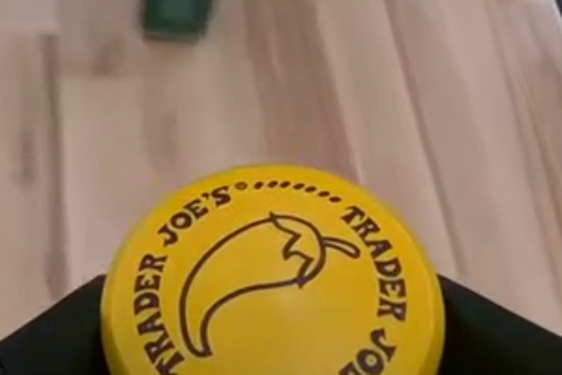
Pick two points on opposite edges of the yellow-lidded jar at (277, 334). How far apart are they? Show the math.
Real span ≈ 4.4 cm
Edges: (103, 334), (443, 334)
Apparent span = 443 − 103 = 340 px
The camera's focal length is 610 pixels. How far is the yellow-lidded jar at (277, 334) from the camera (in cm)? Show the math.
Distance from the camera = focal length × real span / apparent span = 610 × 4.4 / 340 = 7.9 cm
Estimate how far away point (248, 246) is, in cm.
8.7
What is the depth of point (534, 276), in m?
0.36
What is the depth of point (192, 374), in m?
0.08
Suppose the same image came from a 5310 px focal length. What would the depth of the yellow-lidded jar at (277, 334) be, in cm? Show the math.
Distance from the camera = focal length × real span / apparent span = 5310 × 4.4 / 340 = 68.7 cm
